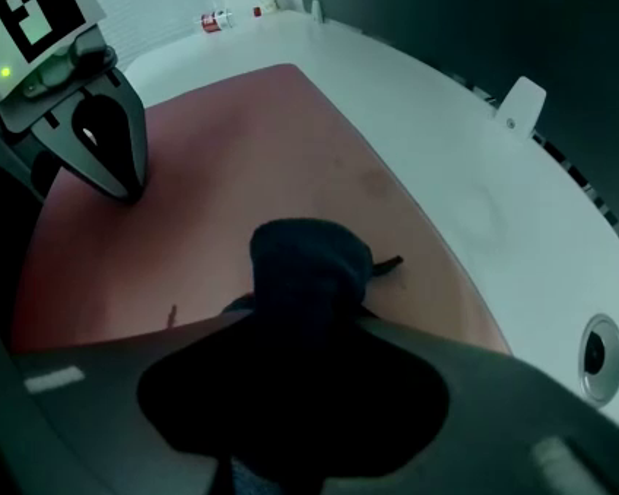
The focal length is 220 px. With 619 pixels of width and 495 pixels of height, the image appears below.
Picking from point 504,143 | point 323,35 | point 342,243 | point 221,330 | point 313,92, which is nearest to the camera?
point 221,330

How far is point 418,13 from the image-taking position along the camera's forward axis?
0.17 meters

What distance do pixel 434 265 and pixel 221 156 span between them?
188mm

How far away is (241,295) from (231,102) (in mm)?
228

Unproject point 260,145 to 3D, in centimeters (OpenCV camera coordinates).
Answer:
(-4.4, -9.1, 18.0)

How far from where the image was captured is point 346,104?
196mm

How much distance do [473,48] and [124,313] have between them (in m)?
0.41

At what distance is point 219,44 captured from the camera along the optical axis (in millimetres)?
356

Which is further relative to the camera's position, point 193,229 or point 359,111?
point 359,111

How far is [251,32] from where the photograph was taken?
0.37m

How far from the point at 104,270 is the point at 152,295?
61 mm

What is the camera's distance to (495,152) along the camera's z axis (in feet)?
0.50

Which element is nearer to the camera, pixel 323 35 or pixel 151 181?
pixel 151 181

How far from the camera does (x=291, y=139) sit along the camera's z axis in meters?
0.18

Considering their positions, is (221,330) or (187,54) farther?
(187,54)

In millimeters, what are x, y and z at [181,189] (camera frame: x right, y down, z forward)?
(-110, -47, 168)

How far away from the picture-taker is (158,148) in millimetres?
197

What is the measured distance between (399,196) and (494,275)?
8.0cm

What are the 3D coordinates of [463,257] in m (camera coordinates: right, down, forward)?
(0.095, 0.009, 0.123)

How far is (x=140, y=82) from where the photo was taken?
1.035 feet

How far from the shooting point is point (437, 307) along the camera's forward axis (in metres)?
0.11

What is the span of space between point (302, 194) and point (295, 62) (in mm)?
260

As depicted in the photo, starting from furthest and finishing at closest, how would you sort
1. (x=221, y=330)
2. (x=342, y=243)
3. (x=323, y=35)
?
1. (x=323, y=35)
2. (x=342, y=243)
3. (x=221, y=330)
